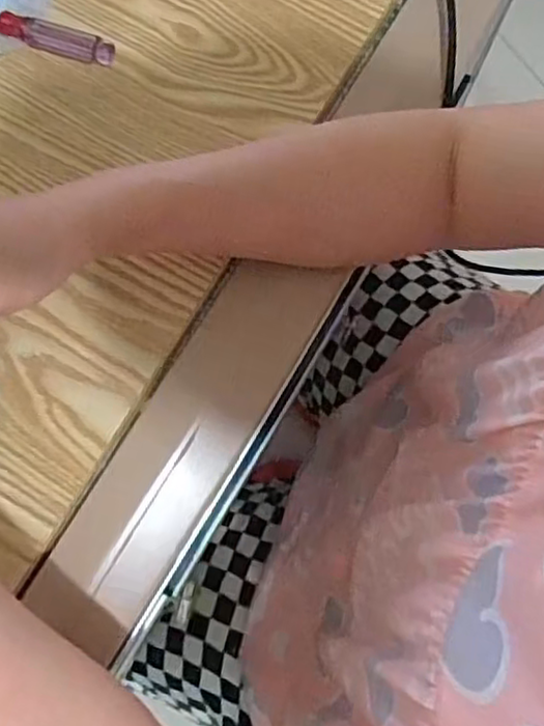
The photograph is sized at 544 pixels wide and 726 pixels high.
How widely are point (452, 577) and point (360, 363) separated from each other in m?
0.304

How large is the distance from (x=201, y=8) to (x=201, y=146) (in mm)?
102

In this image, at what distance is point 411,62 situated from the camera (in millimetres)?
449

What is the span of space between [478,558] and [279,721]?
24.5 cm

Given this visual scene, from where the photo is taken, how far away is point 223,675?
57.3cm

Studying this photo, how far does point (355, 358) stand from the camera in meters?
0.620

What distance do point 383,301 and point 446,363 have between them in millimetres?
167

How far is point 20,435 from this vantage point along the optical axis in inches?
15.51

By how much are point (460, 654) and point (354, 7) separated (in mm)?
380

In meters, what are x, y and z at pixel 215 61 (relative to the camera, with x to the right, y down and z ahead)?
(-0.037, -0.197, 0.433)

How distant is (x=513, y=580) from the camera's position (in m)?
0.289

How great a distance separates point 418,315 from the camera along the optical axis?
61.1 cm

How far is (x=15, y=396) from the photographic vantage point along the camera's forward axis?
0.397 metres

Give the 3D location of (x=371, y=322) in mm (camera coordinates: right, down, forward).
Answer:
(87, -40, 617)

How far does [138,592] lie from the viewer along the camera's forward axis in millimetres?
672

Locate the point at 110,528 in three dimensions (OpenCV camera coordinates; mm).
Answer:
(-160, 156, 729)

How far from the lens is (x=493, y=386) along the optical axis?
14.00 inches

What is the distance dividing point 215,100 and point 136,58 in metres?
0.061
